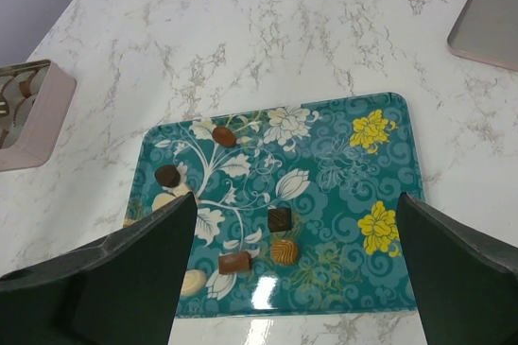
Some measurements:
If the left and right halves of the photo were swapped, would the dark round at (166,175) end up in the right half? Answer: yes
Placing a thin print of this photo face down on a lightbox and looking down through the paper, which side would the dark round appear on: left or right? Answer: right
